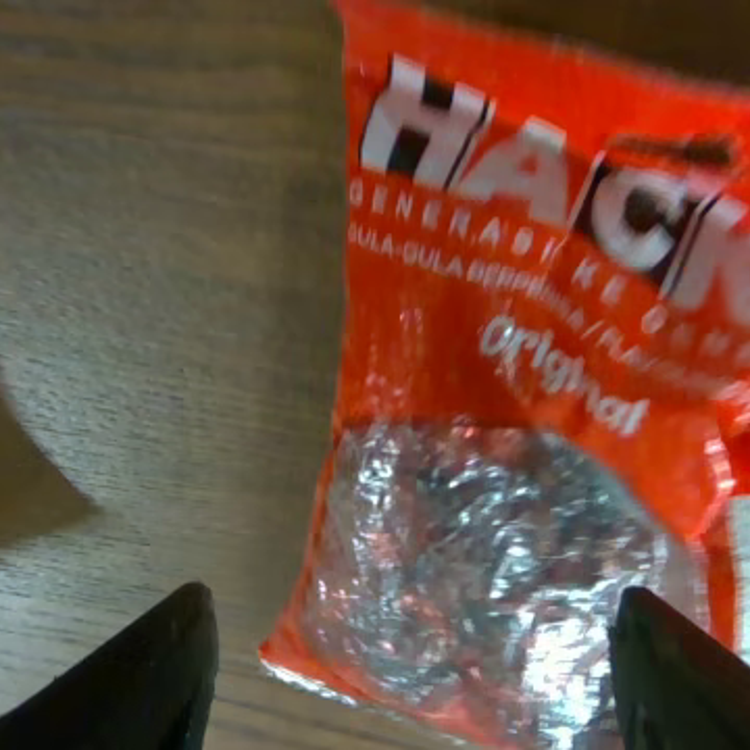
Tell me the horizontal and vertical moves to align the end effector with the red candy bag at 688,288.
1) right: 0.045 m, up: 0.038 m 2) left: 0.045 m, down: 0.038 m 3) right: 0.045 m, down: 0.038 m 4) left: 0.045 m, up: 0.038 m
1
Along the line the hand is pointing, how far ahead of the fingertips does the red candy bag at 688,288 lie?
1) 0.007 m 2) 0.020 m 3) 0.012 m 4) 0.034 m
4
